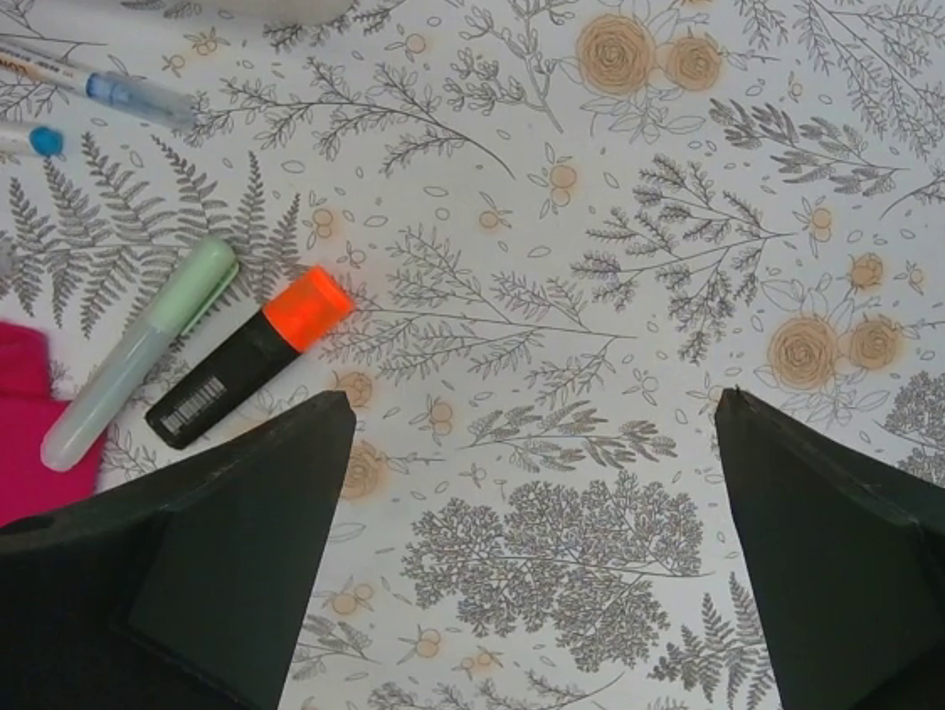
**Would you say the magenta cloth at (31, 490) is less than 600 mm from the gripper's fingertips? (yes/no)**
Yes

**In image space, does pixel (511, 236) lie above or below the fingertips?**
In the 2D image, pixel (511, 236) is above the fingertips.

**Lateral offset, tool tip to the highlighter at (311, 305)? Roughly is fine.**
From here, 102 mm left.

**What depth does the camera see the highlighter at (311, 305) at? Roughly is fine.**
299 mm.

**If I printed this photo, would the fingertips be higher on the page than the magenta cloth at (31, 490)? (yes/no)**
Yes.

